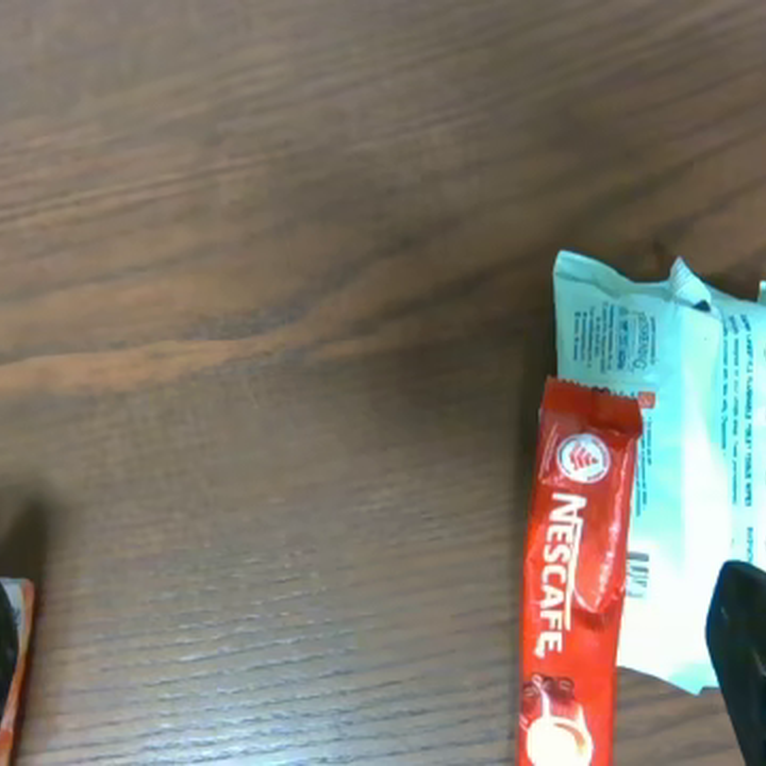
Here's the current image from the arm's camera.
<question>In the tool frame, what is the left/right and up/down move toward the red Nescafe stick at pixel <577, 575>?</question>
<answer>right by 6.6 centimeters, down by 6.3 centimeters</answer>
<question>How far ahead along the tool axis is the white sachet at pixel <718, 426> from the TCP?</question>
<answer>11.2 centimeters</answer>
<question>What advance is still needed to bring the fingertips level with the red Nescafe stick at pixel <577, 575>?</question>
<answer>8.6 centimeters</answer>
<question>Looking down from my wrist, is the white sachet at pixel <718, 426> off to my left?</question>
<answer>no</answer>
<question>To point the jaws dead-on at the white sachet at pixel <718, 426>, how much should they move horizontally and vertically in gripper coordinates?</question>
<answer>right by 11.1 centimeters, down by 2.8 centimeters</answer>
